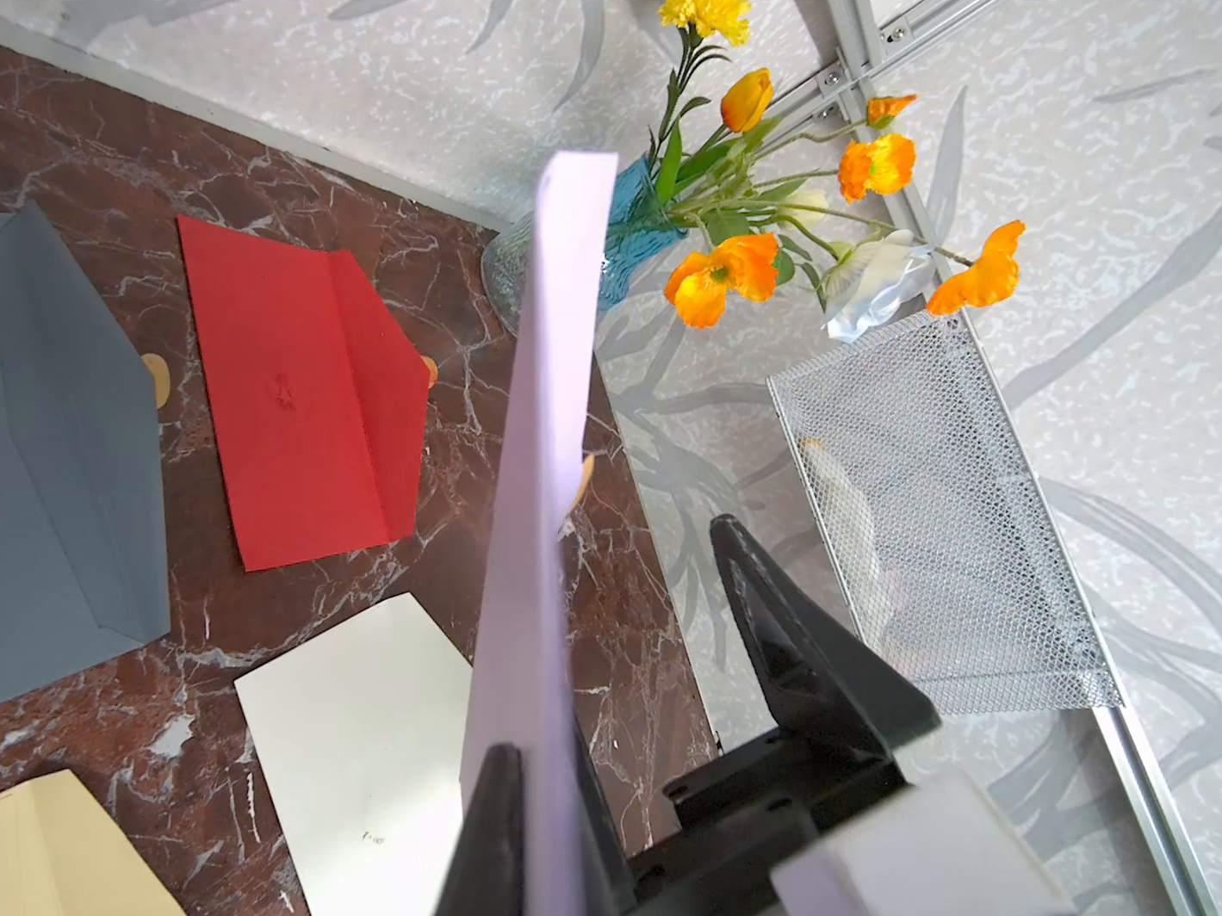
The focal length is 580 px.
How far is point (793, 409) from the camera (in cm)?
62.2
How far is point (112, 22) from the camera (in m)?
0.373
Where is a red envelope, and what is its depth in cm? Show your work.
Location: (304, 398)
Edges: (297, 247), (355, 551)
Size in the image = sqrt((355 - 297)^2 + (551 - 247)^2) = 309 px
Actual size: about 22.0 cm
Distance = focal length * actual size / size in the image = 580 * 22.0 / 309 = 41.3 cm
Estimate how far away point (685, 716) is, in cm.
66.9
